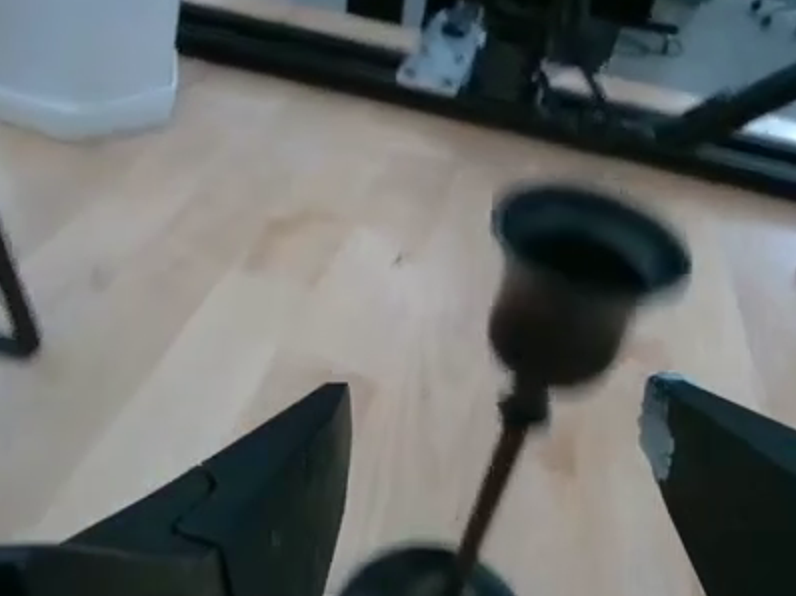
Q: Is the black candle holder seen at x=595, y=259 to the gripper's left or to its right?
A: right
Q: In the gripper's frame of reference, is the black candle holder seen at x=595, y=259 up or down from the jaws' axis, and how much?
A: up 2.3 cm
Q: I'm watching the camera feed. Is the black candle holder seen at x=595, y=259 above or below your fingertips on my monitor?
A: above
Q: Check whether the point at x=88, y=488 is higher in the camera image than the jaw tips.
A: no
